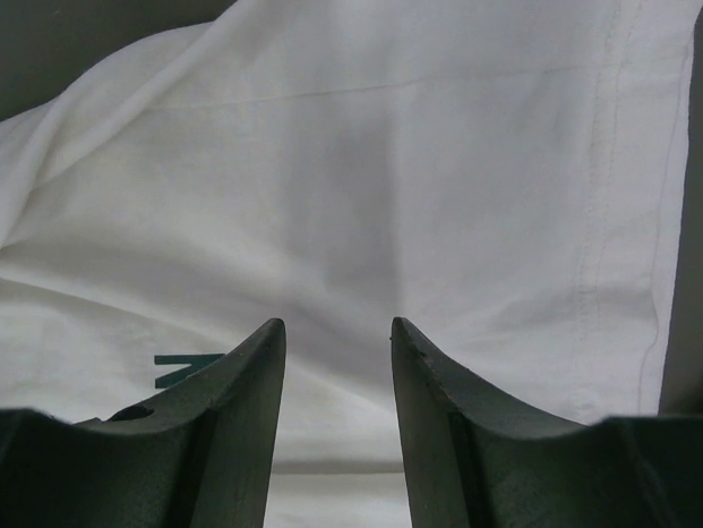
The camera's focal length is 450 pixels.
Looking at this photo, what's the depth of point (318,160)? Around 16.3 cm.
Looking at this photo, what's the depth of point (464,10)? Around 14.6 cm.
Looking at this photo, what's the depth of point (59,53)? Around 15.7 cm.
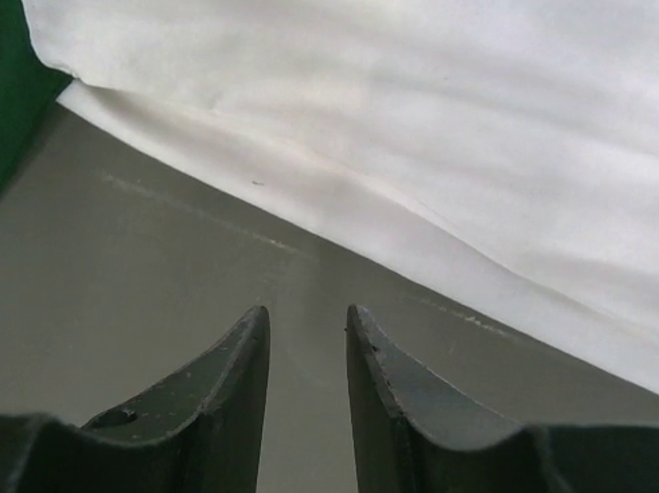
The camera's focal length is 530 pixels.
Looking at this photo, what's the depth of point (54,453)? Around 3.2 cm.
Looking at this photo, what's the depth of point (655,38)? Around 17.6 cm.
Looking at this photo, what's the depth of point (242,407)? Around 8.9 cm.
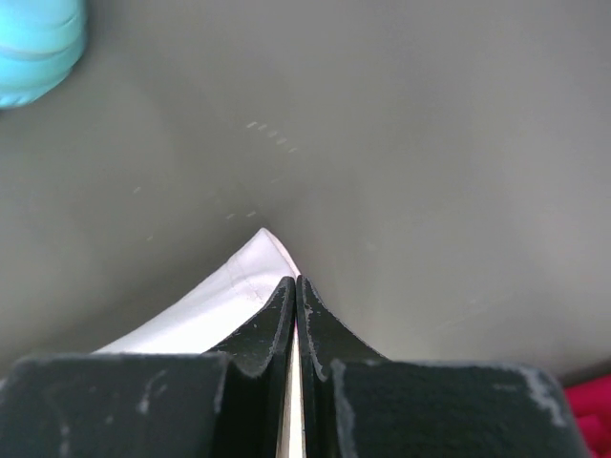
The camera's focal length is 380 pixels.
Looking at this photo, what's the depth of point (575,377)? Around 21.5 cm.
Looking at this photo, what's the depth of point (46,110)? Around 20.6 cm.
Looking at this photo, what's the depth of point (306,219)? Around 20.8 cm.
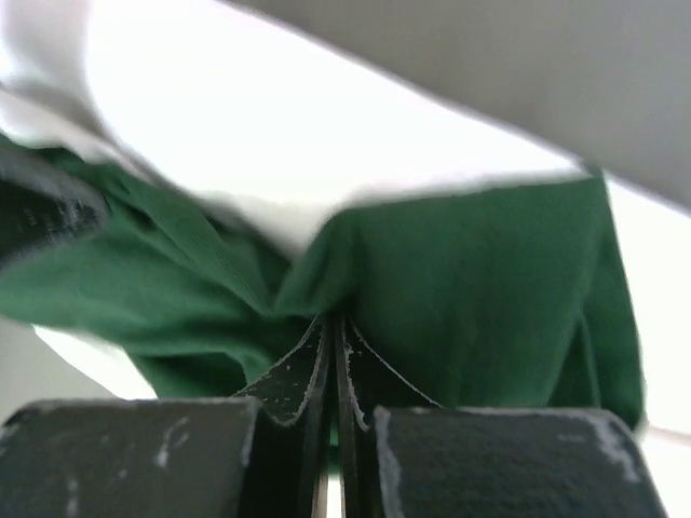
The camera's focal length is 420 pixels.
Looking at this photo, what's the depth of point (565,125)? Around 12.3 cm.
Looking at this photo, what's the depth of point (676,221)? Around 11.3 cm.
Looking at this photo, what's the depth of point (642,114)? Around 11.8 cm.
